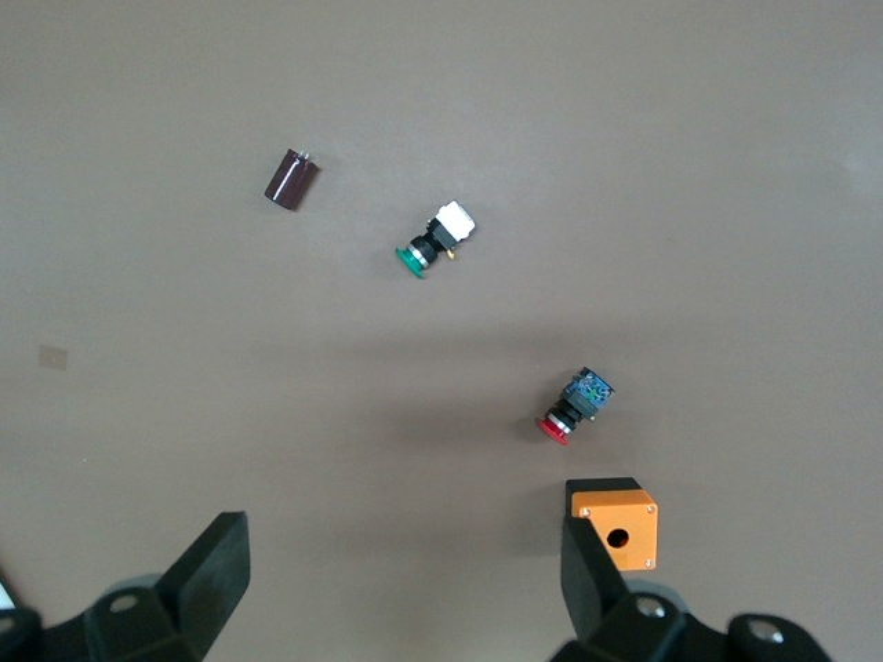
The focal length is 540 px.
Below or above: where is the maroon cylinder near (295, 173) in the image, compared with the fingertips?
Above.

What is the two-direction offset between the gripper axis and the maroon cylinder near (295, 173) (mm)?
Left: 127 mm, up: 171 mm.

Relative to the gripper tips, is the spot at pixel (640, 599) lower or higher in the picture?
Lower.

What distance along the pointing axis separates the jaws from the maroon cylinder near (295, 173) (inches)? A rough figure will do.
14 in.

